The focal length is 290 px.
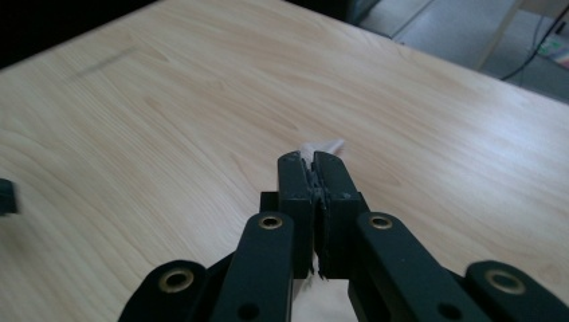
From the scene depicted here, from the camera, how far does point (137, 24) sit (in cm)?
37.8

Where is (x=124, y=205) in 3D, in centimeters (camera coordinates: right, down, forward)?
(-11.9, 3.4, 21.7)

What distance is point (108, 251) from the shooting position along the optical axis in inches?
7.71

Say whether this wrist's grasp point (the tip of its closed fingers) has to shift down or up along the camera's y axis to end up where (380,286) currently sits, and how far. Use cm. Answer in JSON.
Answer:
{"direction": "down", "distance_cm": 1.8}

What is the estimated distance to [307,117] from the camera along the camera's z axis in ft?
0.893

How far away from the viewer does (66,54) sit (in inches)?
13.32

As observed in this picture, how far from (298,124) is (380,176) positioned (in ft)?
0.281

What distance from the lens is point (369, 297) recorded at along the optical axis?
0.065 metres

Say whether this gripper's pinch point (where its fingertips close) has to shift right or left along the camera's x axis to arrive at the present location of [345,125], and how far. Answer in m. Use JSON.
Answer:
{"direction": "right", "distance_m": 0.047}

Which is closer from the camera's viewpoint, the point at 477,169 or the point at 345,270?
the point at 345,270

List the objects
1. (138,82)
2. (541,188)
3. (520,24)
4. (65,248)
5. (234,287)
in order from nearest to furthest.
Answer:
(234,287) → (65,248) → (541,188) → (138,82) → (520,24)

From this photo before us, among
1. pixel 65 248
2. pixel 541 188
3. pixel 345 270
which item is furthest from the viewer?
pixel 541 188

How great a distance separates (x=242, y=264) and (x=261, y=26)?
0.372 m

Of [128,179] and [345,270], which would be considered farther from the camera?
[128,179]

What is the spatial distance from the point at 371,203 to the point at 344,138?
0.214 feet

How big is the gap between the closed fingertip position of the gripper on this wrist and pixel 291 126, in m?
0.157

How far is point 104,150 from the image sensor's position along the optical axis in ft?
0.817

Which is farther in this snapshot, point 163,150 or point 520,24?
point 520,24

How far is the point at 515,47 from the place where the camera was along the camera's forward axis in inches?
59.31

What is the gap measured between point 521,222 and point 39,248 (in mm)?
336

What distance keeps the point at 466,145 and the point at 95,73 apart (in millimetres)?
377

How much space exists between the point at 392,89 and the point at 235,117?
161 mm

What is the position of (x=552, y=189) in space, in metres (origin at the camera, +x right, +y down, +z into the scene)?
(0.206, 0.023, 0.223)

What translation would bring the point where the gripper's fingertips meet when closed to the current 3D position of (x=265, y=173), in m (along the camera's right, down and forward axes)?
(-0.024, 0.004, 0.121)

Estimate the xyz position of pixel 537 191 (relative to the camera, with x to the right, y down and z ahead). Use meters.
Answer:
(0.194, 0.023, 0.222)

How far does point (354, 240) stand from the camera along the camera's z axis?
0.072 metres

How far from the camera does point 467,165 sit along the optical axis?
0.237 metres
